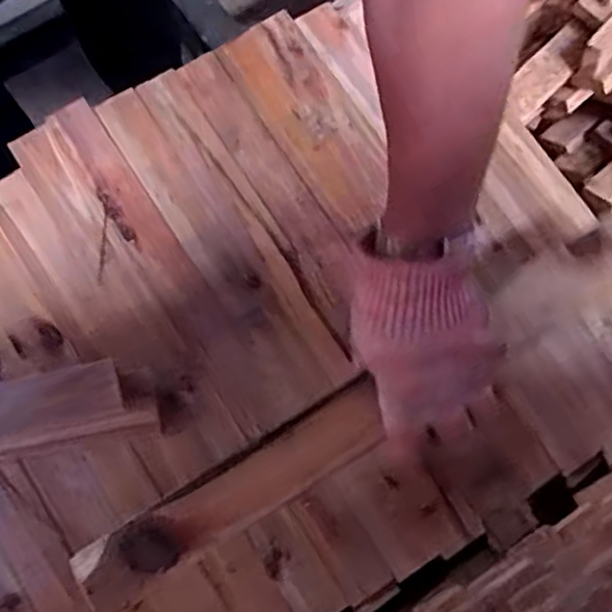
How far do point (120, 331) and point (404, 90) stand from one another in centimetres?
34.2

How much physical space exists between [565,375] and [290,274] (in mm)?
248

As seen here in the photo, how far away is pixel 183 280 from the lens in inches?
23.92

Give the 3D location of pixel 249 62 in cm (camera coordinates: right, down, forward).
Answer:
(-5.2, -22.4, 64.4)

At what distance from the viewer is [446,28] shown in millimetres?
321

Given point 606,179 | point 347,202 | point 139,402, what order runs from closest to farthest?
point 139,402 < point 347,202 < point 606,179

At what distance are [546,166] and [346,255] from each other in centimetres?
20.0

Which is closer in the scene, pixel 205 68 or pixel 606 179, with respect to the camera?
pixel 205 68

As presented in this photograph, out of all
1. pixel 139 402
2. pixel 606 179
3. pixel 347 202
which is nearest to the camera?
pixel 139 402

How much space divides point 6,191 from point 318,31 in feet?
1.045

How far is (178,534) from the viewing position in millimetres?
418

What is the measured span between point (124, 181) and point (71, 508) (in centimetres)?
27.7

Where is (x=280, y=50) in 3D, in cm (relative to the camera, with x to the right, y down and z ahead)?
(-2.4, -23.8, 65.0)

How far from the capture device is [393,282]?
40.7cm

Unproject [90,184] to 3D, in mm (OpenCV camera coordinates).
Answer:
(-190, -108, 620)

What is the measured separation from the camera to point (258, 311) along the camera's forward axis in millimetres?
606

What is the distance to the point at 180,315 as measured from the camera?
59.9cm

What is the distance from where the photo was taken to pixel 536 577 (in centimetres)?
52.6

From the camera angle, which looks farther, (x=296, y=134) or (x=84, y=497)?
(x=296, y=134)

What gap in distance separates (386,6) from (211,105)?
333 mm

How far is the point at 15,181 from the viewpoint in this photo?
2.026 ft

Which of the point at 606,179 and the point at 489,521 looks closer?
the point at 489,521

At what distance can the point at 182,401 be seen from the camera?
58.5 centimetres
